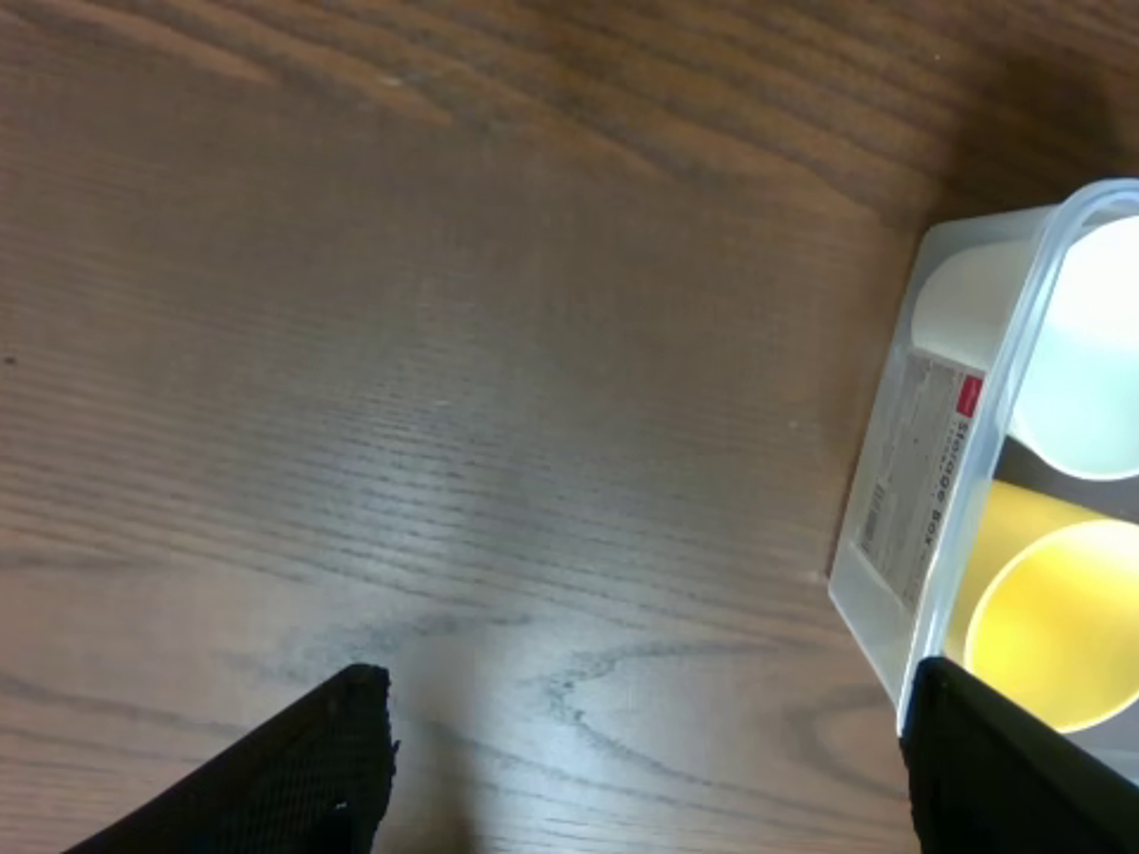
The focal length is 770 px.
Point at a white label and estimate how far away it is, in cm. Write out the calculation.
Location: (928, 425)
Edge pixels: (885, 580), (947, 364)
Apparent size = √((947 − 885)² + (580 − 364)²) = 225 px
True size ≈ 7.8 cm
Distance from the camera = focal length × true size / apparent size = 770 × 7.8 / 225 = 26.7 cm
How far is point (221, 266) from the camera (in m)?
0.269
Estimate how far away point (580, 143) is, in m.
0.273
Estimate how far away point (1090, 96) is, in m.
0.291
